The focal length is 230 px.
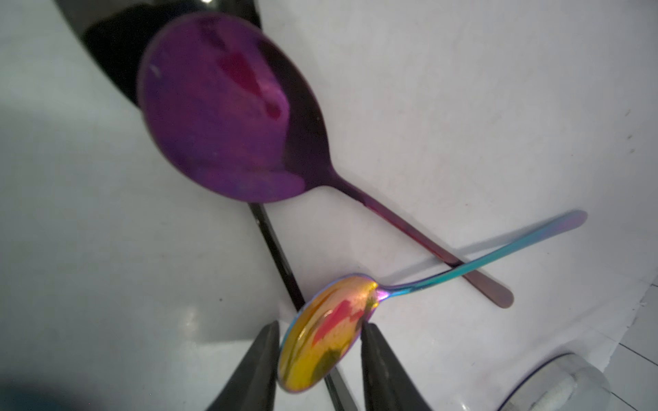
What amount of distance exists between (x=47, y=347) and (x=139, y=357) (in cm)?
2.5

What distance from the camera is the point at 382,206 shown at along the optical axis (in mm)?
97

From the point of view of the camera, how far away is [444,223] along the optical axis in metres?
0.114

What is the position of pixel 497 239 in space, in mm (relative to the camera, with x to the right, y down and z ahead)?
(102, 18, 131)

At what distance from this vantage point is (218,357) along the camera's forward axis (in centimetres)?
9.3

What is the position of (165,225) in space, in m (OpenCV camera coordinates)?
(-0.049, 0.006, 0.073)

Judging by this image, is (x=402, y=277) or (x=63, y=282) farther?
(x=402, y=277)

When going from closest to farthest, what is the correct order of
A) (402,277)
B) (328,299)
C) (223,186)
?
(223,186), (328,299), (402,277)

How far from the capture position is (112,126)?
62 millimetres

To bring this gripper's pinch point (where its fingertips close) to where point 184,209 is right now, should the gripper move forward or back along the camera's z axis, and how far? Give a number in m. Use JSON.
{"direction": "back", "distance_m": 0.021}

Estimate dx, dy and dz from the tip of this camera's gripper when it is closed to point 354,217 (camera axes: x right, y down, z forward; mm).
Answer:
(14, -46, 0)

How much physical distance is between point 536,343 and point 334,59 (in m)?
0.252

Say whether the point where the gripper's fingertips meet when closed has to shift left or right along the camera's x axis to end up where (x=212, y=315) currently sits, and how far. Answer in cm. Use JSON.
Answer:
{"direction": "left", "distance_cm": 4.1}

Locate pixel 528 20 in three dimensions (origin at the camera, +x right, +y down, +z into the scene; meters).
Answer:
(0.089, -0.073, 0.097)

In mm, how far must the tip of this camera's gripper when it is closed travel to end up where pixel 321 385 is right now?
40

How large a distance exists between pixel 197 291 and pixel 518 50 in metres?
0.160

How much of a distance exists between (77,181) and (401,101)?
105mm

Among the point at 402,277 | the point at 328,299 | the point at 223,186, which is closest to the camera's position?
the point at 223,186

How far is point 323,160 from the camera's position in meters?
0.081

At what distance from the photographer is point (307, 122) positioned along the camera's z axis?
7.1 centimetres

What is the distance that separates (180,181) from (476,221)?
0.447ft

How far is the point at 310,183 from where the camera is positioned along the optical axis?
0.081m

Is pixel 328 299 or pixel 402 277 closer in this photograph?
pixel 328 299

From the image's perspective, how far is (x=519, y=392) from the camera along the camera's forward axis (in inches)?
7.64

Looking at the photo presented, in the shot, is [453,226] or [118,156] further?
[453,226]

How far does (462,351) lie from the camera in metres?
0.152

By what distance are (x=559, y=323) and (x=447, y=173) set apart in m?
0.196
